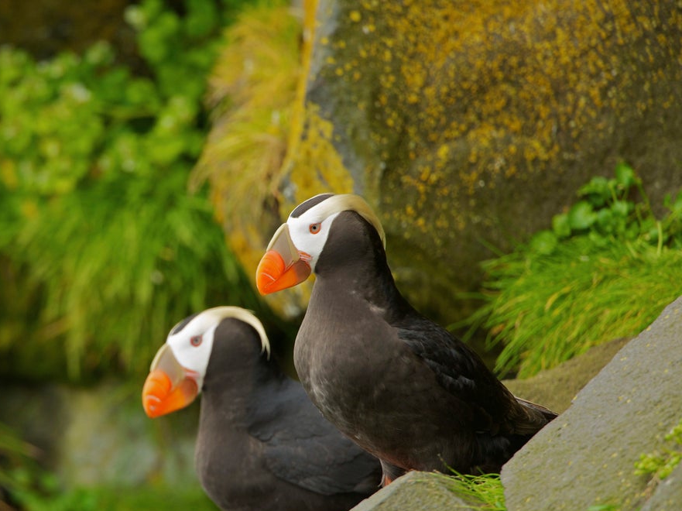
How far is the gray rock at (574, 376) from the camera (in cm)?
914.1
